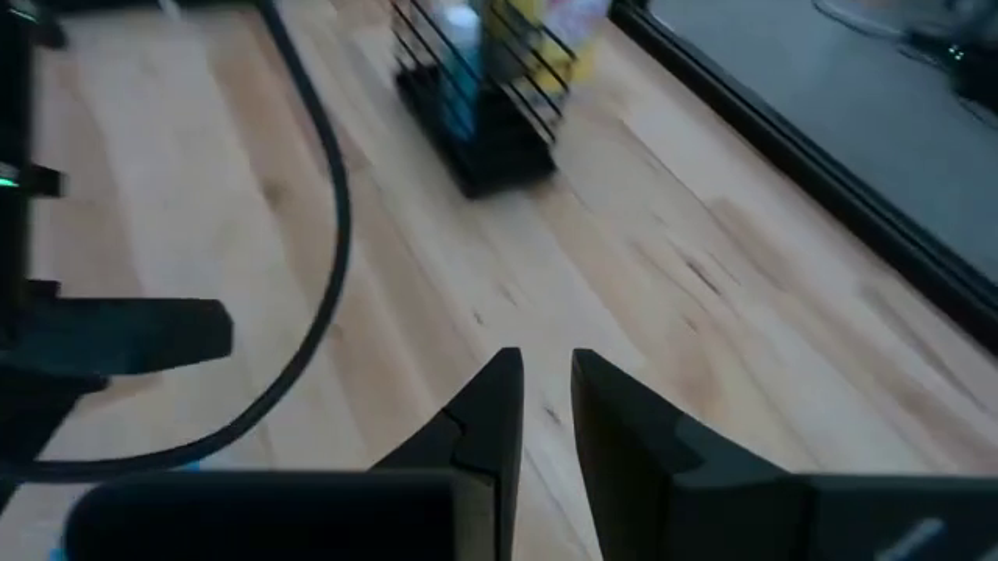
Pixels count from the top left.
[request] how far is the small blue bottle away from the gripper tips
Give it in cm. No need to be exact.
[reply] 32cm
